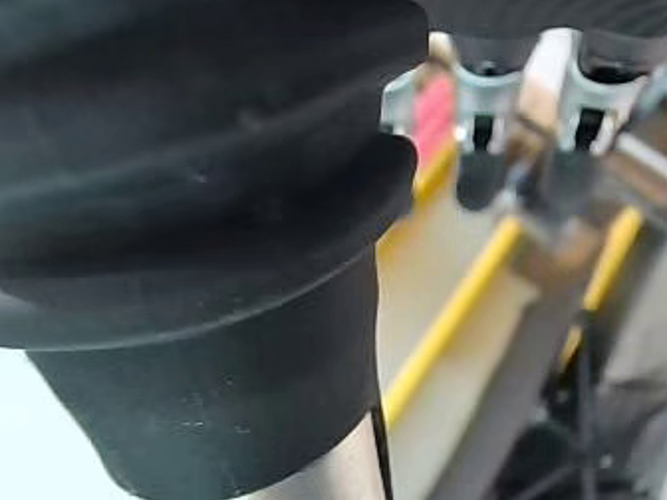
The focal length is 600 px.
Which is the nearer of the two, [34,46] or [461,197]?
[34,46]

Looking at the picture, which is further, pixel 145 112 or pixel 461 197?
pixel 461 197

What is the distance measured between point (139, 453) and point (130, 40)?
0.047 metres

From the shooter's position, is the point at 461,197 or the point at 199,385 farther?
the point at 461,197

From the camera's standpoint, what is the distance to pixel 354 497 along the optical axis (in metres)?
0.086

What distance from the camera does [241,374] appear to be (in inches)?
2.70

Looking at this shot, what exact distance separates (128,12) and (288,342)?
0.037 m

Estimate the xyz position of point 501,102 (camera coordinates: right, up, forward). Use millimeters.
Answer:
(37, 32, 131)

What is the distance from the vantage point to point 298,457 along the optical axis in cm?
7.6

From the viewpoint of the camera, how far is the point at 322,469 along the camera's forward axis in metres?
0.079

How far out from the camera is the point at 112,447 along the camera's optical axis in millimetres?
75

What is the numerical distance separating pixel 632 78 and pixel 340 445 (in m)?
0.084

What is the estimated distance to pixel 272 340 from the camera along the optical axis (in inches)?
2.69

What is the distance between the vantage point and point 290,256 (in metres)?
0.062

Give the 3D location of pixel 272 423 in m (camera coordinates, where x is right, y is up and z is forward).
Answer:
(-0.007, -0.021, 0.073)

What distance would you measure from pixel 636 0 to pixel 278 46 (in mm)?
53

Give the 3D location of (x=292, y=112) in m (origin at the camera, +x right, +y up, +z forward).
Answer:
(-0.004, 0.012, 0.055)

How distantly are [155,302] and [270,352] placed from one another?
0.015m

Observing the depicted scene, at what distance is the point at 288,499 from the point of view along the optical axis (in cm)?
7.7

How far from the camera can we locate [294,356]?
71mm
